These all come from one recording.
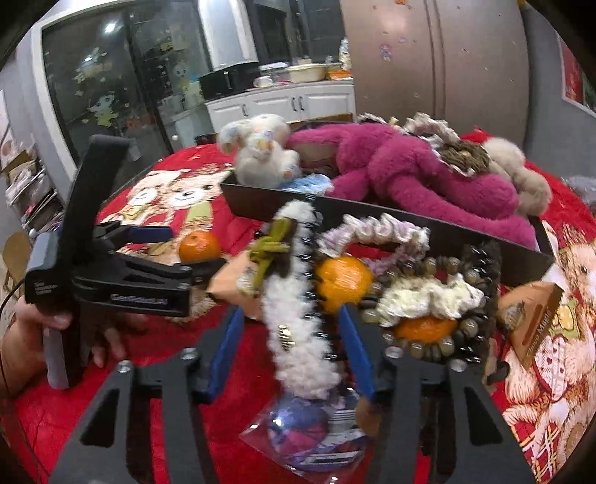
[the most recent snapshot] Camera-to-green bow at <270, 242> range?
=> Roughly 12.8 cm
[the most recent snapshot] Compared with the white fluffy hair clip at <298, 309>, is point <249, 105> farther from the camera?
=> Yes
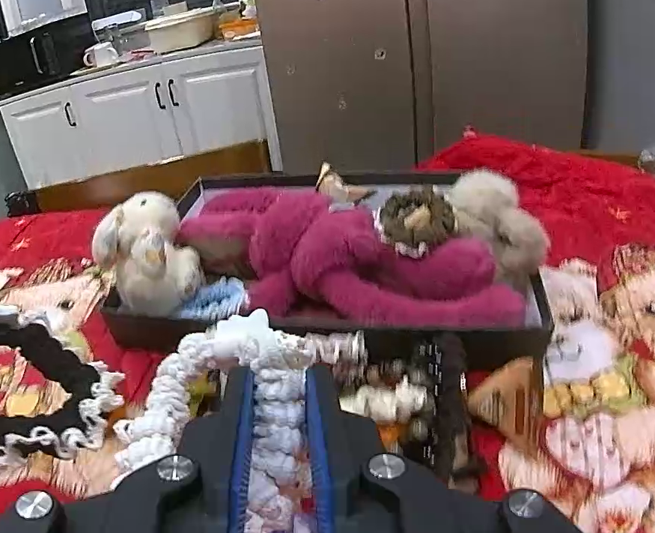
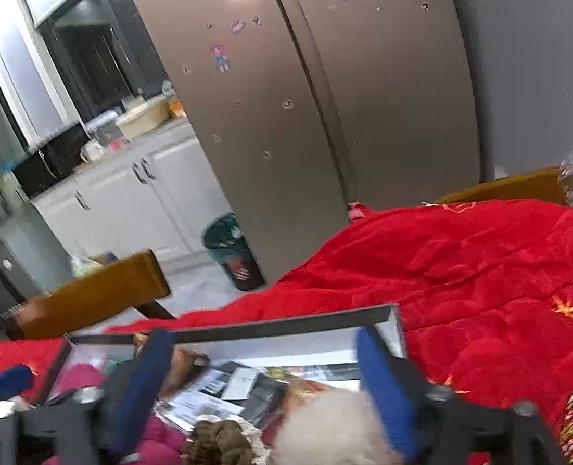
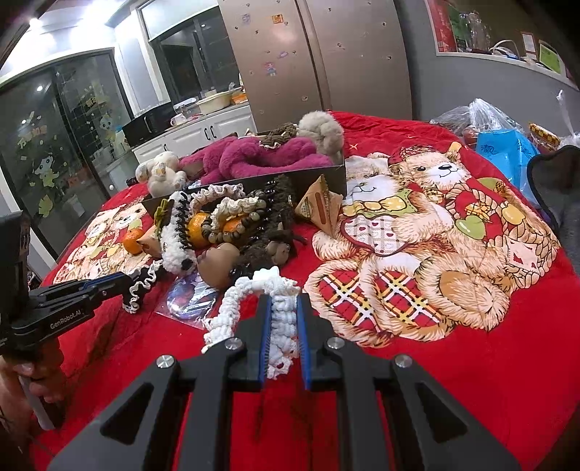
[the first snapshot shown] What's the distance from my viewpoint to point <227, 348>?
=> Roughly 8.6 cm
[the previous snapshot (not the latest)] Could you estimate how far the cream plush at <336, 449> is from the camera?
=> Roughly 9.4 cm
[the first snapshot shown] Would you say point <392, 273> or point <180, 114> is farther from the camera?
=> Point <180, 114>
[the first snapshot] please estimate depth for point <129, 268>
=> Roughly 12.1 cm
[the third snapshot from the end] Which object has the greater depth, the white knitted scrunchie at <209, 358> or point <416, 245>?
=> Point <416, 245>
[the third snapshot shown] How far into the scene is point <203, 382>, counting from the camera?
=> Roughly 19.6 cm
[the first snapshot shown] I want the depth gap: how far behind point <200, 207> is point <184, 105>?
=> Roughly 152.3 cm
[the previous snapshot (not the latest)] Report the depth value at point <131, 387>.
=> Roughly 7.0 cm
